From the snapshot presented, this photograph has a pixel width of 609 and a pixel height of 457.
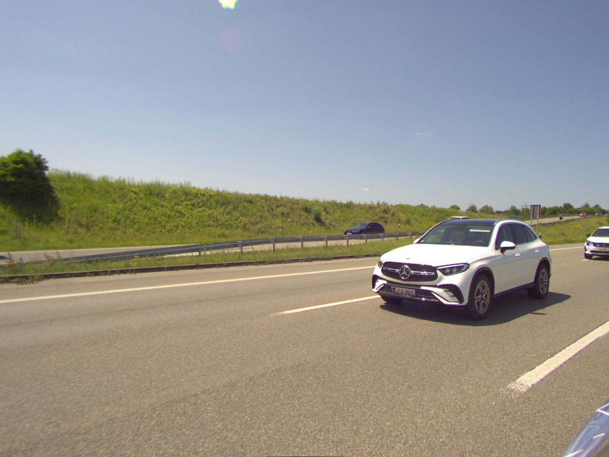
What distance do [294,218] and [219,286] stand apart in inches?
1135

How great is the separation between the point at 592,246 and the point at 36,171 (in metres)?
31.5

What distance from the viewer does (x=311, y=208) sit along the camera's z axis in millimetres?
42055

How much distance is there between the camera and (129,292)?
8.14m

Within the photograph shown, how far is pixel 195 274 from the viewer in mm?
11239

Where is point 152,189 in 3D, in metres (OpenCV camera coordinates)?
(-12.28, -3.00, 30.62)

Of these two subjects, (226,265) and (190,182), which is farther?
(190,182)

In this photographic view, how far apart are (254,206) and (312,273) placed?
1002 inches

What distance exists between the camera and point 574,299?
25.6ft

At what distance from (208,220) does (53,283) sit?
21.7 metres

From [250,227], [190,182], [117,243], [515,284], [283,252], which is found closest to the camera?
[515,284]

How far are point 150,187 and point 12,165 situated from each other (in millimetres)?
9602

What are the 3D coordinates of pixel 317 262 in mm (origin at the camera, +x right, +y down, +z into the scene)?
(514, 1316, 15065)

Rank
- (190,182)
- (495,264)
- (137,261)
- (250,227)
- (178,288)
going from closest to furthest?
1. (495,264)
2. (178,288)
3. (137,261)
4. (250,227)
5. (190,182)

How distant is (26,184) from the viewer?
23.0 metres

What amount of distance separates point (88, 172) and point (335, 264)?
22.8 metres

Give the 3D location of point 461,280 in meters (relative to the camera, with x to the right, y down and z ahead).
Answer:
(2.49, 0.80, 5.99)

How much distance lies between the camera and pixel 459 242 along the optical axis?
7.30 meters

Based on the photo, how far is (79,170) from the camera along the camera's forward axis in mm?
27989

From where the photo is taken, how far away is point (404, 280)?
6805mm

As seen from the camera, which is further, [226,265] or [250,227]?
[250,227]

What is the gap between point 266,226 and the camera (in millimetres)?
33897

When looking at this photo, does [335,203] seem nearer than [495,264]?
No
